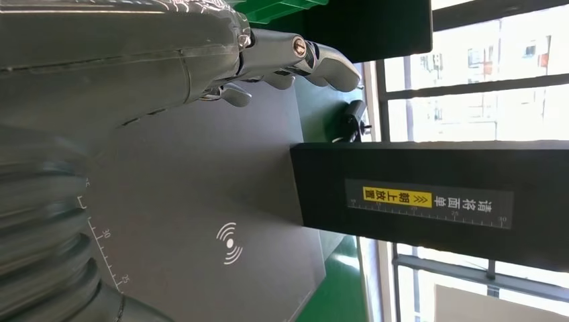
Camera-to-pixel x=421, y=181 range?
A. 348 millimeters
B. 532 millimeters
A
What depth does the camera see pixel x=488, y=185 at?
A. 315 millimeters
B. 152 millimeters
A
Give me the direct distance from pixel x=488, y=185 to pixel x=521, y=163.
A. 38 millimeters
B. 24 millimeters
A
